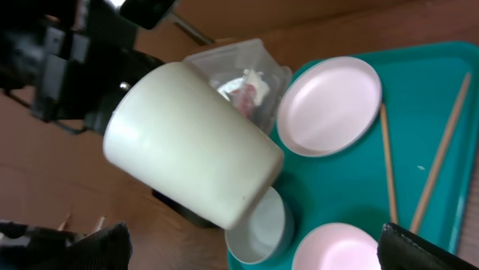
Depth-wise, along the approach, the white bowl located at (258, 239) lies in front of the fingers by 248 millimetres.
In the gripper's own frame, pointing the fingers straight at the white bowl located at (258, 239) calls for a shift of 6 millimetres right and 252 millimetres down.
